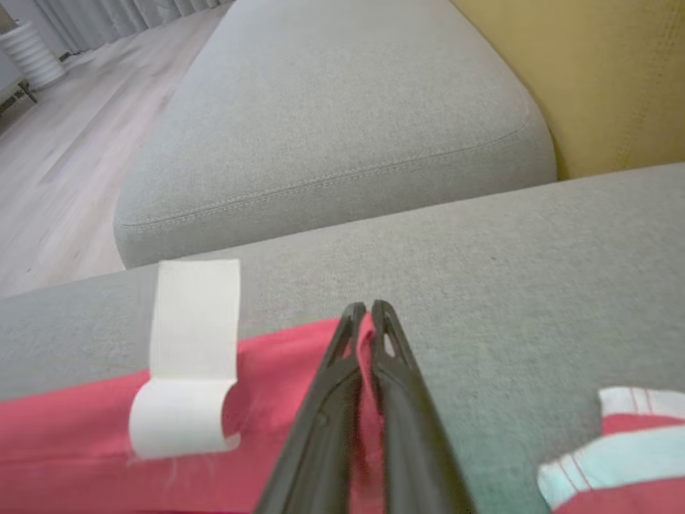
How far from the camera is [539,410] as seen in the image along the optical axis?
14.4 cm

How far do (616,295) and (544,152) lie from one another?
265 mm

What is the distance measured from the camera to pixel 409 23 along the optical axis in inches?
22.30

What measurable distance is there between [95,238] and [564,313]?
1.25 metres

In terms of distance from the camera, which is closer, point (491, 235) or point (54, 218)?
point (491, 235)

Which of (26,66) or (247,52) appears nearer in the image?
(247,52)

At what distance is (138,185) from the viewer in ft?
1.51

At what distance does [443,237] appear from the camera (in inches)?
9.64

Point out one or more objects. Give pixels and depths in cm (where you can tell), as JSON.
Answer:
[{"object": "mustard yellow backrest", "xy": [656, 71], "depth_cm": 28.2}, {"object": "white looped fabric tag", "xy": [189, 372]}, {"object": "grey woven sofa cushion", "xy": [585, 271], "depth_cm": 19.1}, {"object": "red jersey garment", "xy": [36, 450]}]

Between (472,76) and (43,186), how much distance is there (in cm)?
167.7

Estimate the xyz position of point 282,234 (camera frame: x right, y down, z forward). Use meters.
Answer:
(-0.069, -0.025, 0.413)

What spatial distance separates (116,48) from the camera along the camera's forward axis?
286.2 cm

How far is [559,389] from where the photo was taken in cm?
14.8

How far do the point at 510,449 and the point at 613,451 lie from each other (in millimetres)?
38

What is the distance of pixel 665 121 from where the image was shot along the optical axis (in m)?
0.30

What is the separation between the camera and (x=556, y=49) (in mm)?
385

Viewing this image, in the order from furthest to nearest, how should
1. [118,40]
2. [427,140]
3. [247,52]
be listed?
[118,40] > [247,52] > [427,140]

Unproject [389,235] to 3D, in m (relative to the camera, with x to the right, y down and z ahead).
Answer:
(0.036, -0.015, 0.263)
